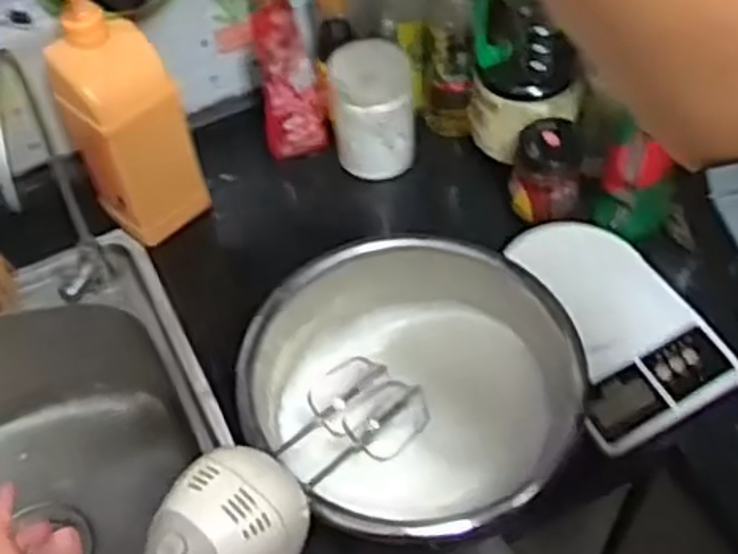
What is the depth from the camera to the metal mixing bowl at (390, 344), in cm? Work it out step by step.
Edge pixels: (235, 383), (587, 383)
Physical span across the line of sight ~ 29.5 cm
Span in the image = 587 - 235 = 352 px
Focal length ~ 920 px
Distance from the camera = focal length * physical span / span in the image = 920 * 29.5 / 352 = 77.1 cm
